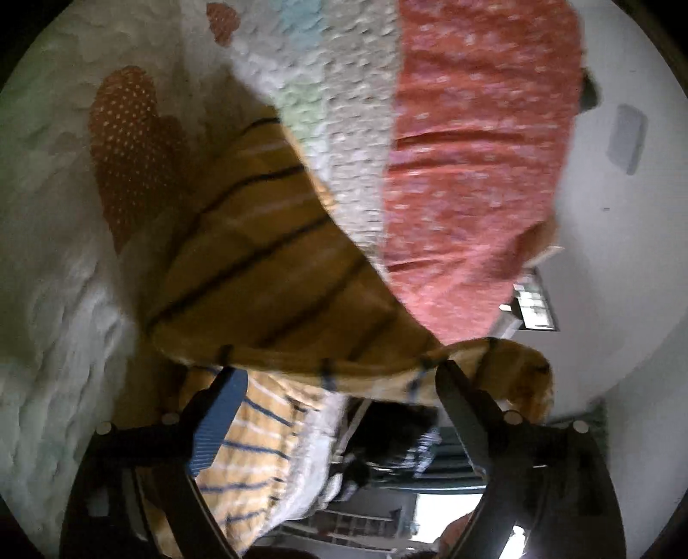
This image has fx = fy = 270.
- camera range gap the spot at 357,475 over the spot at 166,385: 37.8in.
- which nearer the spot at 523,249 vs the spot at 428,91: The spot at 428,91.
- d(the spot at 166,385, the spot at 523,249): 29.5in.
- viewer distance to the spot at 122,250: 3.0in.
- est. distance the spot at 406,191 to the spot at 122,250: 15.3in.
- nearest pick (the spot at 150,357, the spot at 406,191): The spot at 150,357.
- the spot at 357,475 to the spot at 150,357 straight line: 52.0in.
